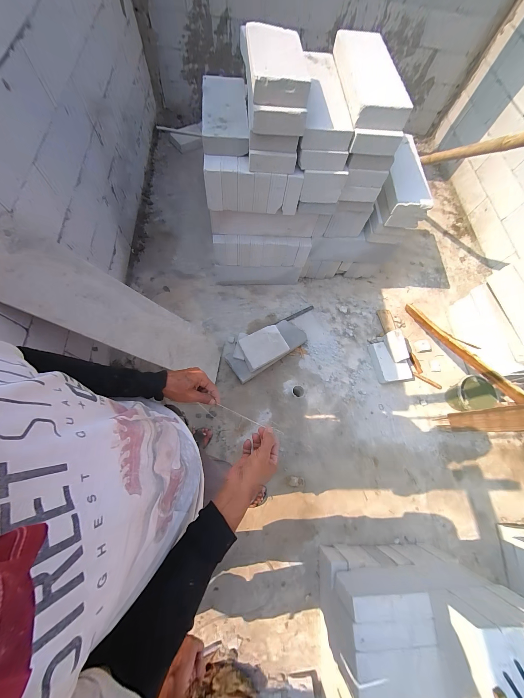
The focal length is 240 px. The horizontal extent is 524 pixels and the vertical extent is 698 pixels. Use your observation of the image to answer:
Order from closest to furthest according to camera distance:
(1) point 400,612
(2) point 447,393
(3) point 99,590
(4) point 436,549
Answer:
(3) point 99,590, (1) point 400,612, (4) point 436,549, (2) point 447,393

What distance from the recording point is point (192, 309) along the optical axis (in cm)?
159.2

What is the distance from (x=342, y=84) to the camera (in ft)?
3.146

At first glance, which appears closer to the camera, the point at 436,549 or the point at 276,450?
the point at 276,450

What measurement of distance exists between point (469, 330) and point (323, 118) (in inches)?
60.16

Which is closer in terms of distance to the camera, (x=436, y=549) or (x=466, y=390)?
(x=436, y=549)

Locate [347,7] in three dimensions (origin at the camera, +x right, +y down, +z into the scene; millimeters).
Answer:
(579, -2313, 1635)

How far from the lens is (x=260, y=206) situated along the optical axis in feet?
3.870

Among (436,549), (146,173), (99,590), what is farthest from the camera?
(146,173)

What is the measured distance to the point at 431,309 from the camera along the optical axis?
1.773 meters

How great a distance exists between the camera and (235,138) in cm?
97.4

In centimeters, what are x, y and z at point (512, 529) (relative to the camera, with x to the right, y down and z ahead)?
(129.4, 93.5, 125.1)

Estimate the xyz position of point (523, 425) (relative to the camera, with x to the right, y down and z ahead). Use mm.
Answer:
(1093, 321, 1009)

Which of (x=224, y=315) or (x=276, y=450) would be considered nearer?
(x=276, y=450)

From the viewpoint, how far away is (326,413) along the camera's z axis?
1.475 metres

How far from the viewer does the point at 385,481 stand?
1416mm

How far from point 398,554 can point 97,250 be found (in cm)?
209.7

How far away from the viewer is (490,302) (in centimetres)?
148.9

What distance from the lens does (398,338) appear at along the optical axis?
59.77 inches

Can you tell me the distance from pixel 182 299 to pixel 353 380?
1.233 metres

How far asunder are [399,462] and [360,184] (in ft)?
4.954

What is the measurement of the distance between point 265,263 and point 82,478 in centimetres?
149.4

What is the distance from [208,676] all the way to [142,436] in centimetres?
139.2
